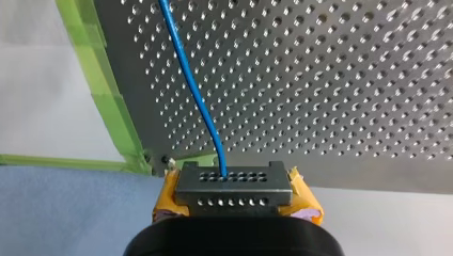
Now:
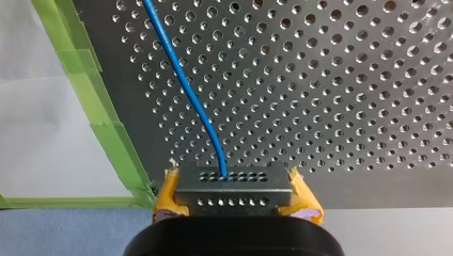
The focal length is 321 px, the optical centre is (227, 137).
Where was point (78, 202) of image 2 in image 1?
[72, 163]
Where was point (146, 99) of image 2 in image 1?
[146, 76]
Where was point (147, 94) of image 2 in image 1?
[147, 71]
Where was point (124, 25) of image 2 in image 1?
[131, 6]
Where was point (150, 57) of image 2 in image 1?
[152, 37]
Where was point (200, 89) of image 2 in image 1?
[196, 70]
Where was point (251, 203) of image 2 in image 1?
moved
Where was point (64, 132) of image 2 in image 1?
[65, 98]
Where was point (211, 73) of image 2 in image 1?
[207, 56]
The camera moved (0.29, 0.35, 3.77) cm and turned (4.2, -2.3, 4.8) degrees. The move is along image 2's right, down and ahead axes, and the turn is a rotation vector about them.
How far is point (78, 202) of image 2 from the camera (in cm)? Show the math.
Same point in image 1: (72, 163)
Lens distortion: small
Without the rotation = (72, 163) rotated by (-4.2, 2.3, -4.8) degrees = (90, 198)
Shift in x = 90 − 78 = 12 px
Pixels from centre = 90 − 227 = -137 px
Depth = (focal length × move right − pixels from centre × move ahead) / shift = (321 × 0.29 − (-137) × 3.77) / 12 = (93.09 − (-516.49)) / 12 = 609.58 / 12 = 50.8 cm
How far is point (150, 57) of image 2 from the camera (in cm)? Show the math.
Same point in image 1: (152, 37)
Lens distortion: small
Without the rotation = (152, 37) rotated by (-4.2, 2.3, -4.8) degrees = (160, 69)
Shift in y = 69 − 57 = 12 px
Pixels from centre = 69 − 137 = -68 px
Depth = (focal length × move down − pixels from centre × move ahead) / shift = (321 × 0.35 − (-68) × 3.77) / 12 = (112.35 − (-256.36)) / 12 = 368.71 / 12 = 30.7 cm
